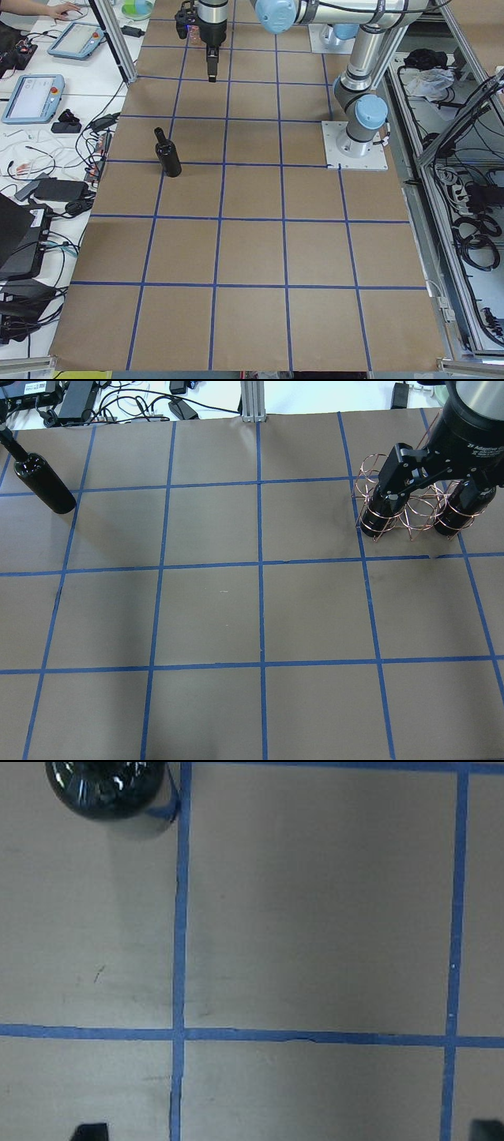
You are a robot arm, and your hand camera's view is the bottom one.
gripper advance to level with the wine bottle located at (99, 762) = 6.6 inches.
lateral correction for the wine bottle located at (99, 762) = Left.
